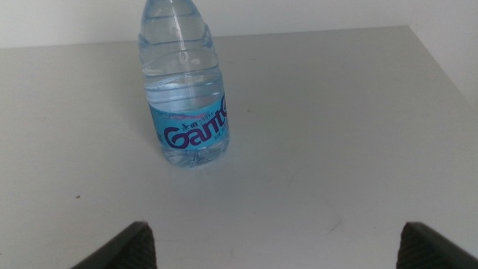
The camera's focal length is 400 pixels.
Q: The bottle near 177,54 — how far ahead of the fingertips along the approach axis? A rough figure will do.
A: around 0.22 m
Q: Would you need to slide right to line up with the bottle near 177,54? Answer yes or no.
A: no
